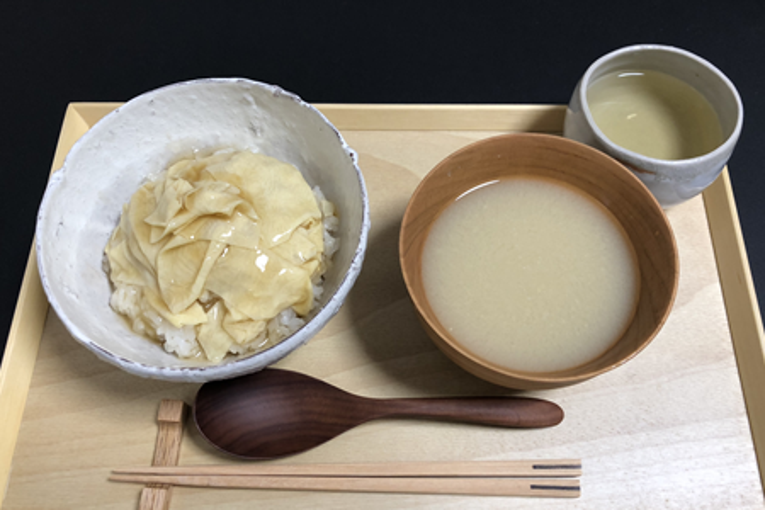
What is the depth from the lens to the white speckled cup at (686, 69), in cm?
45.3
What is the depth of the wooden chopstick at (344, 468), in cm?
41.9
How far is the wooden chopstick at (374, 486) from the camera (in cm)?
41.7
